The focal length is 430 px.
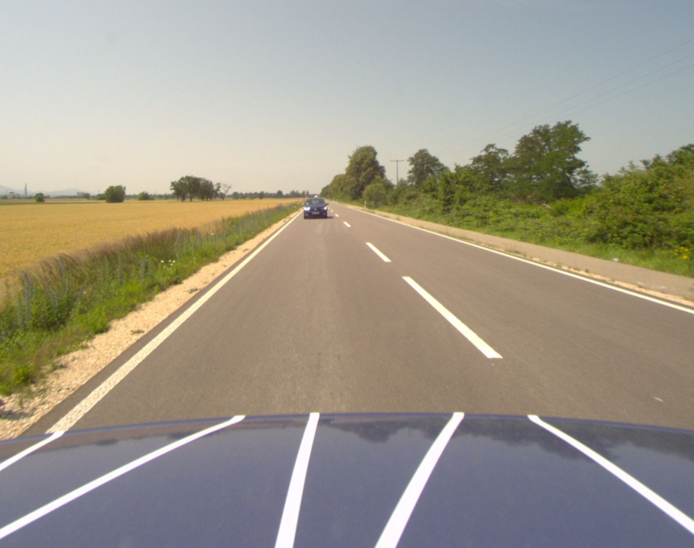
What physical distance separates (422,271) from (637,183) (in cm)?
967

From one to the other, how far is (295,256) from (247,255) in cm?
183

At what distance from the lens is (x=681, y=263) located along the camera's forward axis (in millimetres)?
11785

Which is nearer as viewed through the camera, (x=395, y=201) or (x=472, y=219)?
(x=472, y=219)

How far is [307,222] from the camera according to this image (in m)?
26.7

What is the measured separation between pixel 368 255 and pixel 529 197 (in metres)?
55.7

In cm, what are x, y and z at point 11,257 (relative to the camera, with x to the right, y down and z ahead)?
(-1230, -56, 1476)

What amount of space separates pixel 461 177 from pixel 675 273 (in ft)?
66.7

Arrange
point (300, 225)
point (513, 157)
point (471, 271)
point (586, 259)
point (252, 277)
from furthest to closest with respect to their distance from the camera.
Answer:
point (513, 157), point (300, 225), point (586, 259), point (471, 271), point (252, 277)

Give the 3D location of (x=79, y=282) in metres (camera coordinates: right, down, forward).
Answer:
(-4.59, 0.14, 7.06)

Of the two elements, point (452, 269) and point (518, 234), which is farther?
point (518, 234)

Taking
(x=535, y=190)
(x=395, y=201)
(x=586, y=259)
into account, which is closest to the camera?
(x=586, y=259)

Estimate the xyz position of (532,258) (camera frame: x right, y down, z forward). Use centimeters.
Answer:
(550, -53, 1337)

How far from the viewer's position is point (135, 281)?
27.9 feet

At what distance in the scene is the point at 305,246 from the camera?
14347mm

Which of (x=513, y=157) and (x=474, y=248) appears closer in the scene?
(x=474, y=248)

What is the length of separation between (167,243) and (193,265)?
191cm

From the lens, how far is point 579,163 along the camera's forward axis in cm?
5520

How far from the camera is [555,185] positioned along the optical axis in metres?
57.2

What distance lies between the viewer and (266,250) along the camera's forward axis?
1331 cm

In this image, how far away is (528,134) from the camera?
6530 cm

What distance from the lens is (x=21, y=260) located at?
13.9 m

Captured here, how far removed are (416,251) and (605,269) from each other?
484 cm
